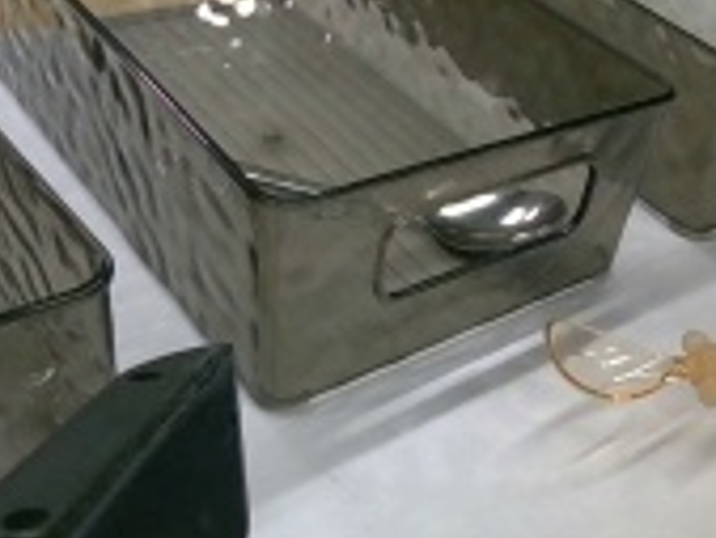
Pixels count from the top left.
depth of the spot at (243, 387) 285 mm.
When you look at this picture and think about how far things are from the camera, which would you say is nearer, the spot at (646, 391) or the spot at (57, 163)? The spot at (646, 391).
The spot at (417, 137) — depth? 399 mm.
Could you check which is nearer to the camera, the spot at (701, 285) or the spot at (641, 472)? The spot at (641, 472).
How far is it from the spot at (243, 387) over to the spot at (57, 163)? 135 mm.
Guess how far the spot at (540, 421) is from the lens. 281 mm.
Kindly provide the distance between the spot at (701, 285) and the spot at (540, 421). 104 mm.
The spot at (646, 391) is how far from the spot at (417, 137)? 160 mm.
